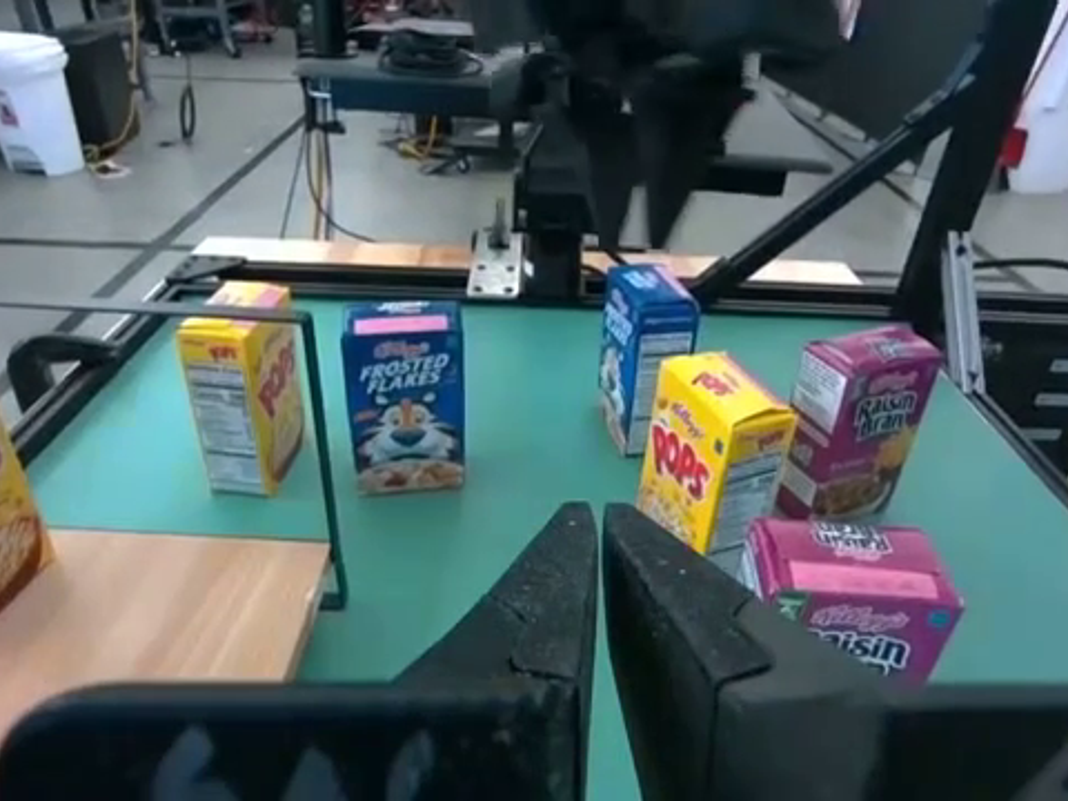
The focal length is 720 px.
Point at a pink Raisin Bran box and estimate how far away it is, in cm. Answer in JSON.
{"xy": [851, 579], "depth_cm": 26.9}
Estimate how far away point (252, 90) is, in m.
5.052
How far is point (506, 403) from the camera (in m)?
0.578
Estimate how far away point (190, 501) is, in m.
0.466
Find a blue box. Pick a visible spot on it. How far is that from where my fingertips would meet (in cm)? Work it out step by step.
Where the fingertips would meet: pixel (600, 533), depth ≈ 11.0 cm
Blue box: pixel (653, 312), depth ≈ 46.7 cm
Ahead = object depth - fingertip depth = 46.7 - 11.0 = 35.7 cm
Right of the fingertips ≈ 6.7 cm
Down from the fingertips ≈ -8.0 cm
Total distance = sqrt(ahead^2 + right^2 + down^2) = sqrt(35.7^2 + 6.7^2 + (-8.0)^2) = 37.2 cm
